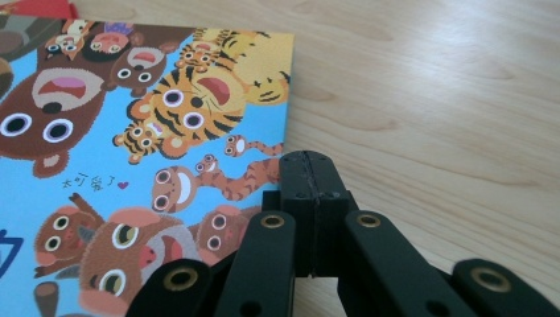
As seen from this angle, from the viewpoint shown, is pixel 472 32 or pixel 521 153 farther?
pixel 472 32

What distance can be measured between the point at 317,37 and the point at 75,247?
158 millimetres

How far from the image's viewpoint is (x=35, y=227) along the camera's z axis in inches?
4.32

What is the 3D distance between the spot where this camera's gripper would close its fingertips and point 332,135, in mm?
36

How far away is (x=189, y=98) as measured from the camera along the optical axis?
0.447 feet

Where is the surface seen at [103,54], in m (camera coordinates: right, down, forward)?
(-0.091, -0.053, 0.147)

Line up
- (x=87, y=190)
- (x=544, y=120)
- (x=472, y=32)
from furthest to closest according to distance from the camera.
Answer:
(x=472, y=32)
(x=544, y=120)
(x=87, y=190)

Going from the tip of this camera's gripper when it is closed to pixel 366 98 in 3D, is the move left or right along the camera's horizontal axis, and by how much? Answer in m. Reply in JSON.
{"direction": "right", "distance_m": 0.036}

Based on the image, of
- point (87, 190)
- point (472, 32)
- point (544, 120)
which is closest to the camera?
point (87, 190)

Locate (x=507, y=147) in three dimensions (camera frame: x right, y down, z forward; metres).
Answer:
(0.109, -0.005, 0.136)

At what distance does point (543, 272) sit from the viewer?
0.363ft

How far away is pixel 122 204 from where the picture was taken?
0.12 meters

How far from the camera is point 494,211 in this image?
12.1 centimetres

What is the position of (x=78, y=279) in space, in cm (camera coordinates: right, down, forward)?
(-7.2, 4.4, 10.2)

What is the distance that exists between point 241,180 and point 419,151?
3.32 inches

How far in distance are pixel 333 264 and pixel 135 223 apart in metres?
0.08

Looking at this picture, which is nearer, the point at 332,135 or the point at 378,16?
the point at 332,135

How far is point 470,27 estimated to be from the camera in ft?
0.57

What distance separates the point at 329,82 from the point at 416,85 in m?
0.05

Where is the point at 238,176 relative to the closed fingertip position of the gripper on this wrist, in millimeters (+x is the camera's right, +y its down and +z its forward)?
(-26, 1, 9)

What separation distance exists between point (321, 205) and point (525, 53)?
17.5 cm

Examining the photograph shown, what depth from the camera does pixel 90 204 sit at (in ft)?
0.38

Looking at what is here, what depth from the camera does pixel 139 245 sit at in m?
0.11

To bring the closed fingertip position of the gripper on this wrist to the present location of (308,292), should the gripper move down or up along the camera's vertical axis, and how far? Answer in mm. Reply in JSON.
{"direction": "down", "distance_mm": 44}

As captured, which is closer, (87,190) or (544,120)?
(87,190)

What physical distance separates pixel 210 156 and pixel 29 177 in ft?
0.24

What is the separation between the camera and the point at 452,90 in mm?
152
